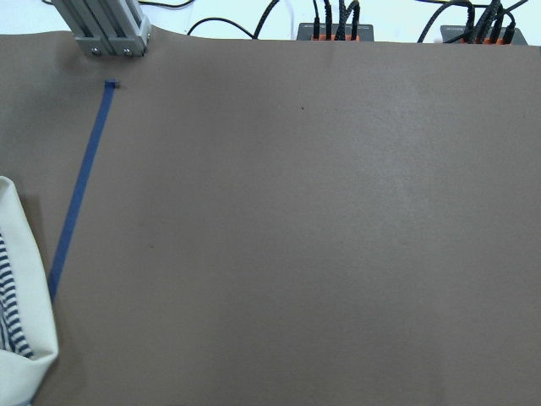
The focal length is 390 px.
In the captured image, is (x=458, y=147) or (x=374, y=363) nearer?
(x=374, y=363)

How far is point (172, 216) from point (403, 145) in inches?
7.96

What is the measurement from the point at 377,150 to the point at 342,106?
5.3 centimetres

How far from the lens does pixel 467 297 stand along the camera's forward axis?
0.925ft

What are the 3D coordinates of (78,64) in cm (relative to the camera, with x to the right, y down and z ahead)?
(-19.3, -13.7, 38.9)

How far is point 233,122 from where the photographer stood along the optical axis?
35.2 cm

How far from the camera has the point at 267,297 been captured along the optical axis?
0.960ft

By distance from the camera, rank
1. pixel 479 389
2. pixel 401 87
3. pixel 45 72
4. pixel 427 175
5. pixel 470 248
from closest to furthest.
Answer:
pixel 479 389
pixel 470 248
pixel 427 175
pixel 401 87
pixel 45 72

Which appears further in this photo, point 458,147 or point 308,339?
point 458,147

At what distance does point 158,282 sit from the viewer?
0.994 feet

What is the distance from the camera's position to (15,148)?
1.183ft

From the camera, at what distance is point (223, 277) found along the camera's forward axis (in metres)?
0.301

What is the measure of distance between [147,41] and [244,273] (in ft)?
0.812

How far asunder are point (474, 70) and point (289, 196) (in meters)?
0.206

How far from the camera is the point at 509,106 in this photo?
0.337 m

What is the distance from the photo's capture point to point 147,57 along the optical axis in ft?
1.261

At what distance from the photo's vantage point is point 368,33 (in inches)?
18.65

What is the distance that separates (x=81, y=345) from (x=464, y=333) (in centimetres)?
27.7

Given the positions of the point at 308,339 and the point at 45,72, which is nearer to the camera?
the point at 308,339

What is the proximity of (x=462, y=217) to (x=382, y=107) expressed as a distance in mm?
116

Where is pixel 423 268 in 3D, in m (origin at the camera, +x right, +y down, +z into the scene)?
(0.114, 0.050, 0.292)

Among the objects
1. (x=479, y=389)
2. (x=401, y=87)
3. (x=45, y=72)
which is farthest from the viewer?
(x=45, y=72)

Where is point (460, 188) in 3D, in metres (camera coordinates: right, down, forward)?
(0.151, -0.011, 0.313)
